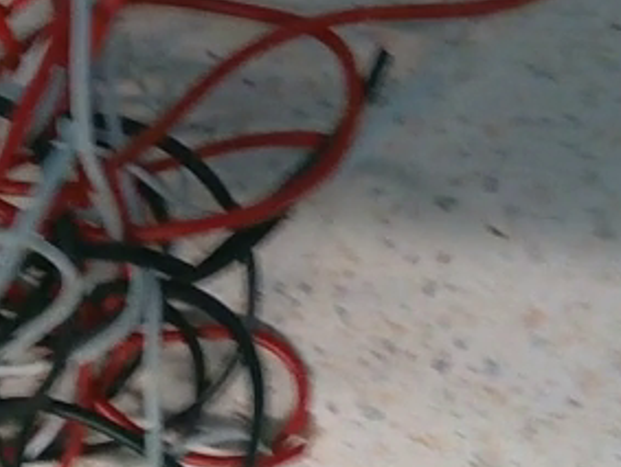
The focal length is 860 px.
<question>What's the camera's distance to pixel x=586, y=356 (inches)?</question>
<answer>7.5 in</answer>
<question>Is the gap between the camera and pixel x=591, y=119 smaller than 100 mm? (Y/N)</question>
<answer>N</answer>
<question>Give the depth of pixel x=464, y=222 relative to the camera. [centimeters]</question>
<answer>19.1 cm</answer>
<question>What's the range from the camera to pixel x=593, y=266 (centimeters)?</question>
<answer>18.9 cm</answer>
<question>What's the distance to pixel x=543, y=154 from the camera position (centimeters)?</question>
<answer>18.9 cm</answer>
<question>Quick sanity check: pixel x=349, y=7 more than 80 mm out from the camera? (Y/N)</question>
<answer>Y</answer>
